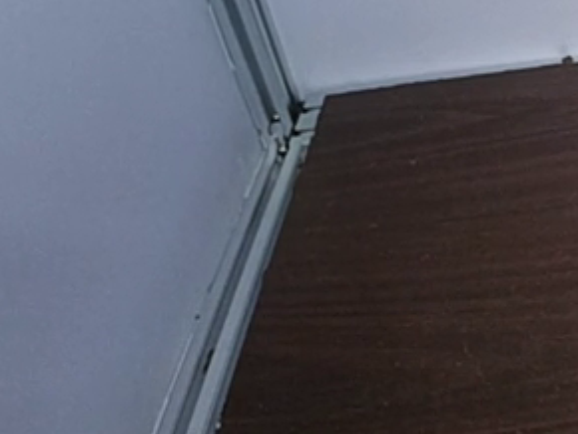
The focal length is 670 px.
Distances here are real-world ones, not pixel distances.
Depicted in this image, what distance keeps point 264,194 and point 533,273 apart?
0.192 m

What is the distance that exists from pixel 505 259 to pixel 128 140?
0.204 m

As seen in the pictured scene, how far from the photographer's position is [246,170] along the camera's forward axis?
1.582ft

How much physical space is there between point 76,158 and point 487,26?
0.986 feet

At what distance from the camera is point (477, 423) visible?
248mm

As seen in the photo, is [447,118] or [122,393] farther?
[447,118]

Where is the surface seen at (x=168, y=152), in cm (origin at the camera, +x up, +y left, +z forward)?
(3.7, 7.1, 39.0)

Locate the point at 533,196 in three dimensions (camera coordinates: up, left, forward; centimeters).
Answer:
(1.0, -12.8, 33.5)

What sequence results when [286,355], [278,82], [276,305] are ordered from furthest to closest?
[278,82] → [276,305] → [286,355]

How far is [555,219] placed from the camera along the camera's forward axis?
12.43 inches

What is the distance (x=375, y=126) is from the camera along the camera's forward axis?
43.4cm

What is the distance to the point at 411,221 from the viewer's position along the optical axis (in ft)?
1.151

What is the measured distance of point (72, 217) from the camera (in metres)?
0.303

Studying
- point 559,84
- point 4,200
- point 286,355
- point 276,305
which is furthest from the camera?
point 559,84

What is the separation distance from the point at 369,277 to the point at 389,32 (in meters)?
0.220

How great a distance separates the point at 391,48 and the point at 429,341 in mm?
264

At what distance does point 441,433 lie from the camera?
0.820ft

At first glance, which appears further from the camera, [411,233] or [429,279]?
[411,233]

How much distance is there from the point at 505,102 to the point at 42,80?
27.8 centimetres

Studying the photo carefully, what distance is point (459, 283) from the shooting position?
1.009 feet

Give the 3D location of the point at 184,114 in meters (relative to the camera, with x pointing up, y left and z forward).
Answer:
(0.063, 0.066, 0.412)

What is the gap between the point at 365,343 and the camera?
298 millimetres

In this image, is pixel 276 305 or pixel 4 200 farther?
pixel 276 305
